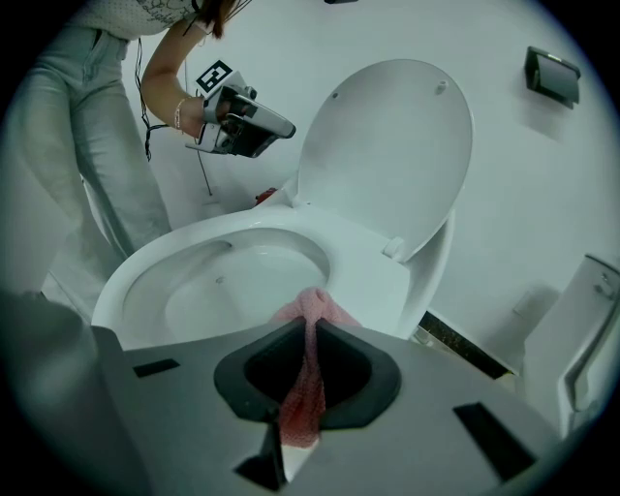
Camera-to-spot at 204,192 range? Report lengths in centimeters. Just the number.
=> 60.7
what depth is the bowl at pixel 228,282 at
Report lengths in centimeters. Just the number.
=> 30.1
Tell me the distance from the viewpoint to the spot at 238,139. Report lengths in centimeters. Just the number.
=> 21.3
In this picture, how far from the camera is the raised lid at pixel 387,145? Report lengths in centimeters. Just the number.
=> 22.4
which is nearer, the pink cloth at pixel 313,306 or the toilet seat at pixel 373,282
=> pink cloth
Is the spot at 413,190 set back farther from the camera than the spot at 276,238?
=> Nope
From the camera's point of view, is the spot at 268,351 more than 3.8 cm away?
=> Yep
